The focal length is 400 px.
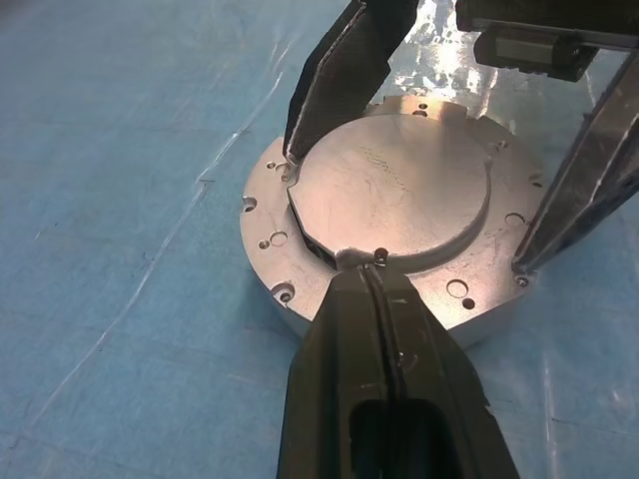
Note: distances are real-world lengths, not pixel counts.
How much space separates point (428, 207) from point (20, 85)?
0.284 meters

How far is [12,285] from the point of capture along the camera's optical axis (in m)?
0.160

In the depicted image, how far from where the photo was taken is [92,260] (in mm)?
162

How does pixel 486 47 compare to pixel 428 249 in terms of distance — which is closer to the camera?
pixel 428 249

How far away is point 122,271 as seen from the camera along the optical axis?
0.157 m

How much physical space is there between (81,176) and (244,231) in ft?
0.412

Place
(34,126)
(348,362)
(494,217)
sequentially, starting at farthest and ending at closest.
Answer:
(34,126) > (494,217) > (348,362)

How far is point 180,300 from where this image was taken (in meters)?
0.146

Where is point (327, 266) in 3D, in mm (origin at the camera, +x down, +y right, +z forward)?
(7, 2, 109)

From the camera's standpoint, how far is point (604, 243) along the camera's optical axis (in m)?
0.136

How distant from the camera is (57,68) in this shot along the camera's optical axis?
10.15 inches

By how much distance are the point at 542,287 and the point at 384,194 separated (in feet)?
0.217

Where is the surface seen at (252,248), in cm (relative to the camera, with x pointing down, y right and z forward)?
(0.2, -2.1, 11.6)

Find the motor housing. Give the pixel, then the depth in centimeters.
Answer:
(301, 304), 10.4 centimeters

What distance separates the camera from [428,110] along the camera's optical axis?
132 millimetres

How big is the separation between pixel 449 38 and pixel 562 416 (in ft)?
0.677

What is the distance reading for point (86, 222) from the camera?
0.575 feet

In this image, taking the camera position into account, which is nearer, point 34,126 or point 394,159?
point 394,159
